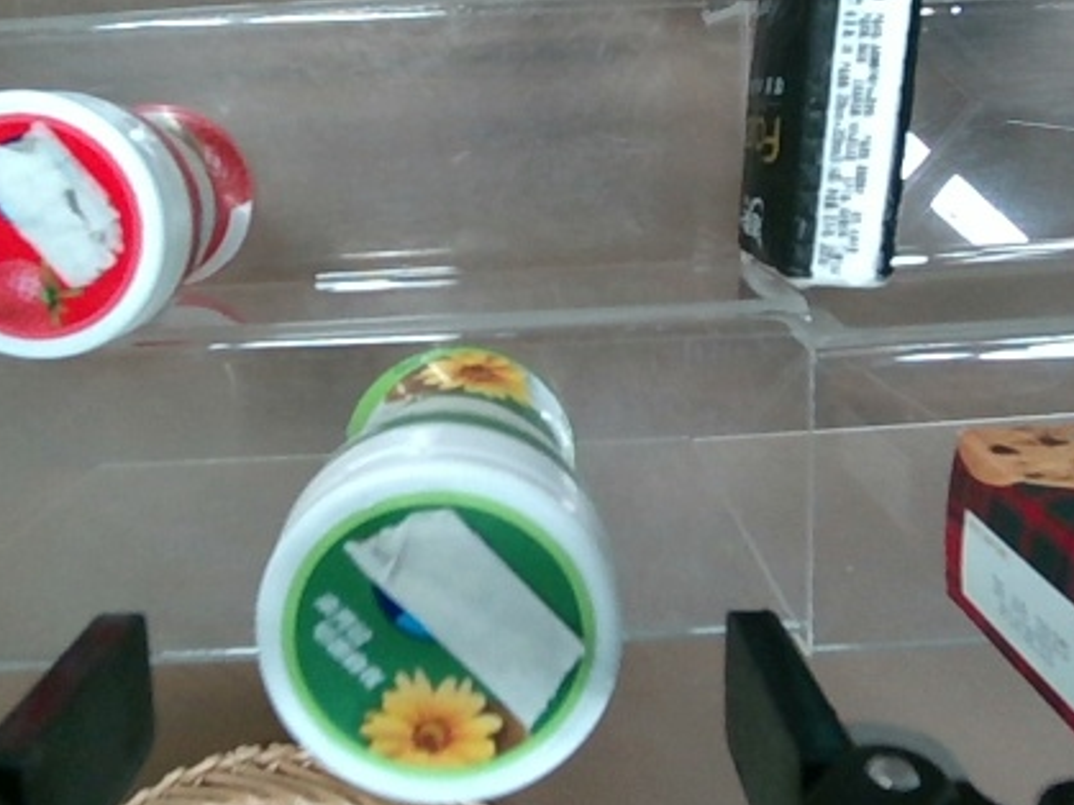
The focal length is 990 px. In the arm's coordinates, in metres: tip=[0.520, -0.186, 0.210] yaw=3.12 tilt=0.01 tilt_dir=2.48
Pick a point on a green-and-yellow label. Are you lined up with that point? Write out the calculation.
Green-and-yellow label: at (439, 621)
Going straight down, the gripper lands at: (441, 622)
Offset right in the image ≈ 0.001 m
Offset up in the image ≈ 0.005 m
Image right, in the arm's axes = (cos(yaw), sin(yaw)) = (cos(3.12), sin(3.12)) = (-1.000, 0.022)
Image up, in the arm's axes = (-sin(yaw), cos(yaw)) = (-0.022, -1.000)
Move = offset right × image right + offset up × image up = 0.001 × (-1.000, 0.022) + 0.005 × (-0.022, -1.000) = (-0.001, -0.005) m
Goal = tip + move = (0.520, -0.186) + (-0.001, -0.005) = (0.519, -0.191) m
Distance to move = √((-0.001)² + (-0.005)²) = 0.005 m
Lined up (within 0.02 m)? 0.005 < 0.02, so yes
